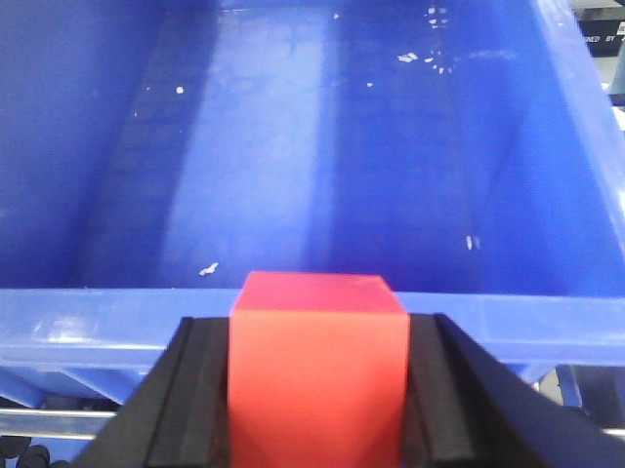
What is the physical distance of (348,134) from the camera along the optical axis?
1.457 ft

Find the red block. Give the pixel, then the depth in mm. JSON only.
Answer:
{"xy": [316, 370], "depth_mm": 90}

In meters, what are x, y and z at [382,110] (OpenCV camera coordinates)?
(0.066, -0.101, 0.458)

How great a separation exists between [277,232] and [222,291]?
0.215m

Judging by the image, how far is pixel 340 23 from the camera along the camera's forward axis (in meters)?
0.542

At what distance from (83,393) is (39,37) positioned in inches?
9.81

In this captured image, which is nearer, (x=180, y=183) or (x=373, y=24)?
(x=180, y=183)

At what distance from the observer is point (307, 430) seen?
0.092 m

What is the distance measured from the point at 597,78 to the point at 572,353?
132 mm

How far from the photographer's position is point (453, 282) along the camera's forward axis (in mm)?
352

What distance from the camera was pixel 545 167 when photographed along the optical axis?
240 mm

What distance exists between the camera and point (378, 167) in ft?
1.374

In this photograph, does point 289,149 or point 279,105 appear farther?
point 279,105

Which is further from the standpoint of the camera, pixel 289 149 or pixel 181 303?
pixel 289 149

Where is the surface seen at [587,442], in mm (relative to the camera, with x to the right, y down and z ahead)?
(36, 29, 63)

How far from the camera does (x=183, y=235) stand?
395 millimetres

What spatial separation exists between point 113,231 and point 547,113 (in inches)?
12.96

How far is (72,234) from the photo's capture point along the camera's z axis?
15.29 inches
